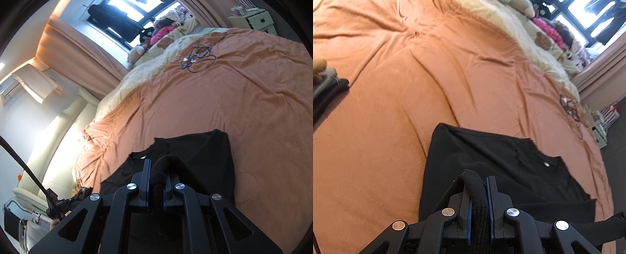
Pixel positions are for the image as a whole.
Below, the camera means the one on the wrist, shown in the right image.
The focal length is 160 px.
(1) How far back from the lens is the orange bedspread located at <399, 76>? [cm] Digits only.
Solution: 30.1
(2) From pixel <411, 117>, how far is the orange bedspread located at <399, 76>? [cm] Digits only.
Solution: 10.9
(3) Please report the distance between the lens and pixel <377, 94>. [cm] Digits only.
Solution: 24.8
